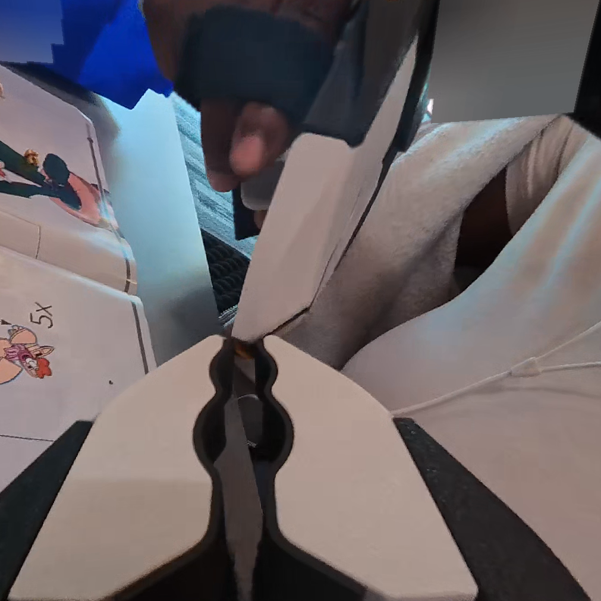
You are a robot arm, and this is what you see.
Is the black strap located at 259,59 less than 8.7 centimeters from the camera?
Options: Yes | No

No

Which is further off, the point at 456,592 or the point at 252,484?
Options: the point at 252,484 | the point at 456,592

the point at 252,484

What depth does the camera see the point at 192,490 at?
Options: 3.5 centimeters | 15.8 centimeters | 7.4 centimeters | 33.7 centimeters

7.4 centimeters

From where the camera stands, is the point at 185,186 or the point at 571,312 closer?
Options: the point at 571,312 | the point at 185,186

the point at 571,312

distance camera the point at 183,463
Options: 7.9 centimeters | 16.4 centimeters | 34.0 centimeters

7.9 centimeters

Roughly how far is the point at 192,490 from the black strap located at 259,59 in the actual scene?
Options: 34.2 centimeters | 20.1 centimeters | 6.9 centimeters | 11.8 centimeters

11.8 centimeters

